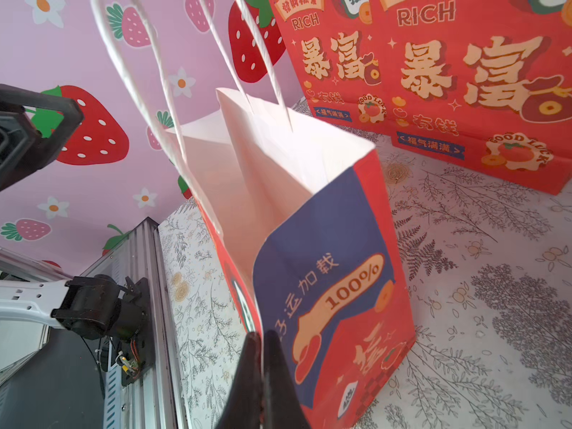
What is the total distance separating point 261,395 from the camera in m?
0.07

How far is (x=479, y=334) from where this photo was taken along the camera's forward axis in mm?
278

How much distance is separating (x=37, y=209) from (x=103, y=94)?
32.5 centimetres

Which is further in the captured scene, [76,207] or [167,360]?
[76,207]

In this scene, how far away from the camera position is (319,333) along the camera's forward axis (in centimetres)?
11.7

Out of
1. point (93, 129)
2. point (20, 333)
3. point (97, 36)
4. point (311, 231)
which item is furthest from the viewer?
point (20, 333)

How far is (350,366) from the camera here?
164 millimetres

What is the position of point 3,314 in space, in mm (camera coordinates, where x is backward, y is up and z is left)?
(-317, -140, 423)

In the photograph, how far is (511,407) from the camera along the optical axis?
0.801ft

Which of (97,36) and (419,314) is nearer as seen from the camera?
(419,314)

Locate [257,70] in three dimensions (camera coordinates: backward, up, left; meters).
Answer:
(-0.635, 0.361, 0.080)

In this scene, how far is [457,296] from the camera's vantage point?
303 millimetres

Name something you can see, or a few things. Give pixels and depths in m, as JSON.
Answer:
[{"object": "bag", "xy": [329, 260], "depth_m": 0.106}]

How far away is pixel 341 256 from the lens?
0.361 feet

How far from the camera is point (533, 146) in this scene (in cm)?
29.5

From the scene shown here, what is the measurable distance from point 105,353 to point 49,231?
0.36 metres

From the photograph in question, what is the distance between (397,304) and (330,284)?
9.0cm

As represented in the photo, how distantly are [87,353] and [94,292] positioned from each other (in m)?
0.23
